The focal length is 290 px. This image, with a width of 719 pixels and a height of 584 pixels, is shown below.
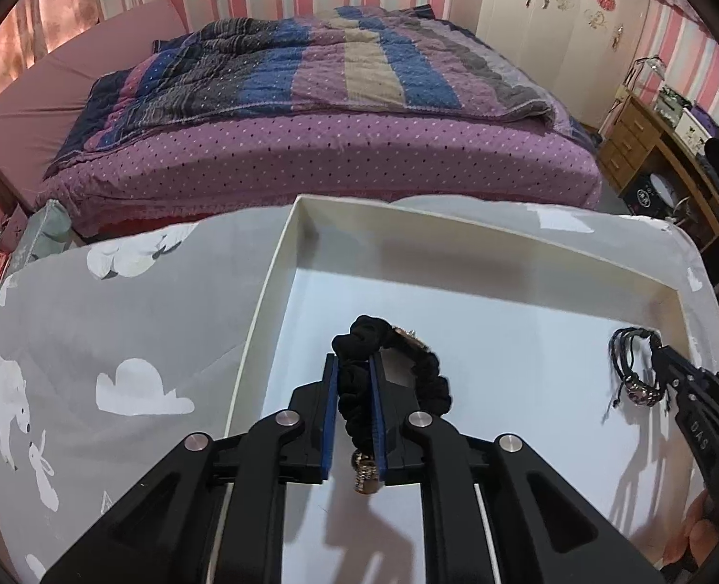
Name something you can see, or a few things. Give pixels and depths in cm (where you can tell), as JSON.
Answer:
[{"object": "shallow white tray", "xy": [266, 292], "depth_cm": 12.5}, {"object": "cord bracelet", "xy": [628, 361]}, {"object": "bed", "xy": [333, 144], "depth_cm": 68.9}, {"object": "black fabric-bead bracelet", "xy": [428, 382]}]

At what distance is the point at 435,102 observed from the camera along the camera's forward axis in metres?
0.69

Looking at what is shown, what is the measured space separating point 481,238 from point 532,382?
8.8 centimetres

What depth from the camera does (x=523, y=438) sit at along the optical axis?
0.13 metres

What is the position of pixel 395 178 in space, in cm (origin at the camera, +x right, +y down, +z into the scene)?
(10.3, -31.7, 78.2)

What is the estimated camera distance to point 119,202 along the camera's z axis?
2.272ft

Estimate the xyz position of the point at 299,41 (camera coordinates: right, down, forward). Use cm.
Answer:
(-24.5, -106.9, 90.0)

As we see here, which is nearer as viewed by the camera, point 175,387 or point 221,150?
point 175,387

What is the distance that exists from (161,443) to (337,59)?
113.3 cm

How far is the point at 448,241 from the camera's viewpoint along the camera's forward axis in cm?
15.5

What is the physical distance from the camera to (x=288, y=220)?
139 millimetres

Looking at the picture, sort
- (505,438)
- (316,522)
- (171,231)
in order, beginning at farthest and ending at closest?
(171,231) → (316,522) → (505,438)

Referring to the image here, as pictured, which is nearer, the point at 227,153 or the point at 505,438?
the point at 505,438

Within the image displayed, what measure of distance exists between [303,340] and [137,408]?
0.11m

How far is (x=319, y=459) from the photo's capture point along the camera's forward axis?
62 millimetres

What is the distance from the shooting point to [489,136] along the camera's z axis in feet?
2.31

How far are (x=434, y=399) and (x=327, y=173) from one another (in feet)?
2.44

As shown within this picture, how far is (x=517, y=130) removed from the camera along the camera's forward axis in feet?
2.36
